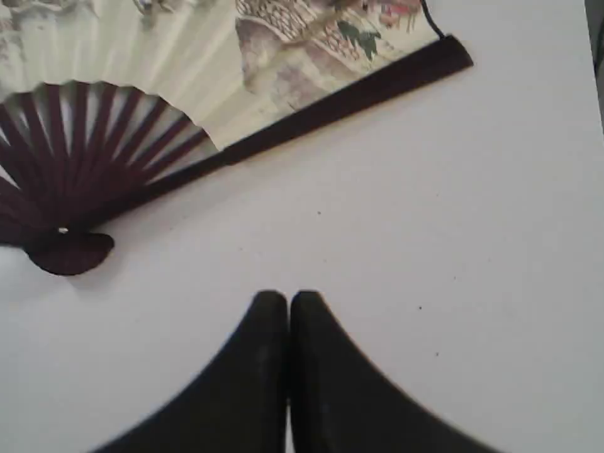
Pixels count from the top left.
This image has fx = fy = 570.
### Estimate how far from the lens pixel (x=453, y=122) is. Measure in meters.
Roughly 0.406 meters from the viewpoint.

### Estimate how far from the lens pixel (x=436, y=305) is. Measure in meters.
Roughly 0.371 meters from the viewpoint.

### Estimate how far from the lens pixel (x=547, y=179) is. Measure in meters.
Roughly 0.399 meters from the viewpoint.

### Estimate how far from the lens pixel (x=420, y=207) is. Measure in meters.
Roughly 0.388 meters from the viewpoint.

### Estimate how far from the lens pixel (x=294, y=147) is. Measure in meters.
Roughly 0.393 meters from the viewpoint.

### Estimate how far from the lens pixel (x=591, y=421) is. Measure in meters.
Roughly 0.358 meters from the viewpoint.

